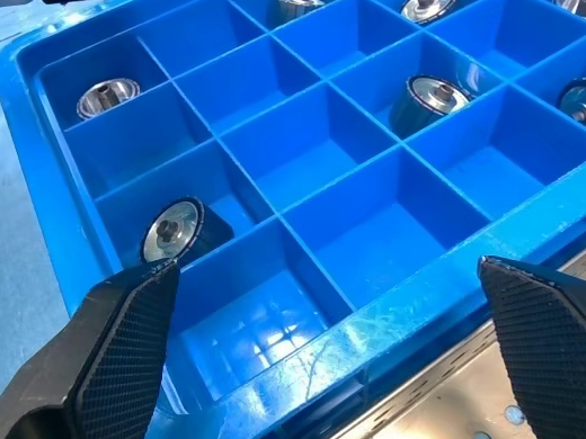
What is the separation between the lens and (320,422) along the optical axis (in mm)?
118

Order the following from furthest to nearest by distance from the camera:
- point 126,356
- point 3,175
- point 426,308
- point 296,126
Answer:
point 3,175 → point 296,126 → point 426,308 → point 126,356

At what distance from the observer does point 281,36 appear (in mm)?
235

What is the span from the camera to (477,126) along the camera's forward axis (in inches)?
7.88

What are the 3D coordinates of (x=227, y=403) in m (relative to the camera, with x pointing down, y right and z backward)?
(0.044, -0.016, -0.104)

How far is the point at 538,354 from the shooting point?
8.2 centimetres

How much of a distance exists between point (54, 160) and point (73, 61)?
0.092 metres

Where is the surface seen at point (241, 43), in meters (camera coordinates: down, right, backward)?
(-0.108, -0.032, -0.270)

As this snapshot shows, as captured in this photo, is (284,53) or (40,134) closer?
(40,134)

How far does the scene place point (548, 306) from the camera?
3.11 inches

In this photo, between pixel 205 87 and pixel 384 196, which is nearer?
pixel 384 196

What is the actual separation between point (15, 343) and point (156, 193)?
92mm

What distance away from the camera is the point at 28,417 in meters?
0.055

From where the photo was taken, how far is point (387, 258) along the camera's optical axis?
188 mm

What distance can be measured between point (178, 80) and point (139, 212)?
0.237 feet

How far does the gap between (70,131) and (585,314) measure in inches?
8.27

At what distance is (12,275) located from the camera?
212 millimetres

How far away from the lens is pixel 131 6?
9.23 inches

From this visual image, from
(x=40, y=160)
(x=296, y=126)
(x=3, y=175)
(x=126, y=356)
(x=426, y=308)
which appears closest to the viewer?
(x=126, y=356)

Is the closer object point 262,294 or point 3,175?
point 262,294

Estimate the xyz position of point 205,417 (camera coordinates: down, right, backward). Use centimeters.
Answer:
(4.7, -2.1, -10.3)

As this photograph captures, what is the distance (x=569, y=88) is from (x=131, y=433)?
0.721 feet
